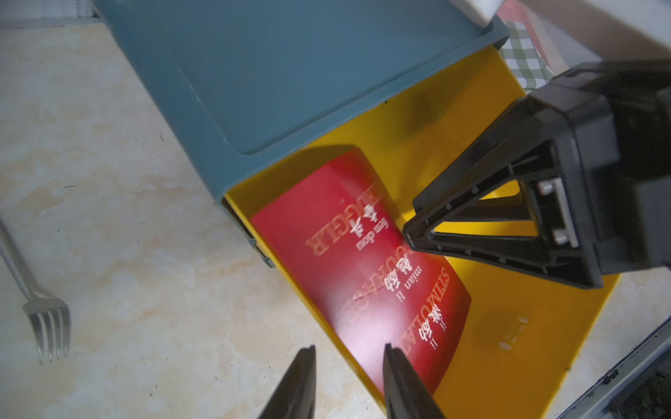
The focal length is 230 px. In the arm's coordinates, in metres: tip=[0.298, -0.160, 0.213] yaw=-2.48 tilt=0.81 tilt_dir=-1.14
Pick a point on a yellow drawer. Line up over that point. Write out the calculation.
Yellow drawer: at (532, 317)
Going straight down, the gripper lands at: (341, 352)
Offset right in the image ≈ 0.132 m
Offset up in the image ≈ 0.010 m
Image right, in the arm's axes = (cos(yaw), sin(yaw)) = (cos(-2.48), sin(-2.48)) = (-0.789, -0.614)
Image up, in the arm's axes = (-sin(yaw), cos(yaw)) = (0.614, -0.789)
Move = offset right * image right + offset up * image up = 0.132 * (-0.789, -0.614) + 0.010 * (0.614, -0.789) = (-0.098, -0.089) m
New position = tip + move = (0.298, -0.160) + (-0.098, -0.089) = (0.200, -0.249) m
Distance to move = sqrt((-0.098)^2 + (-0.089)^2) = 0.132 m
Already lined up (within 0.02 m)? 0.132 >= 0.02, so no
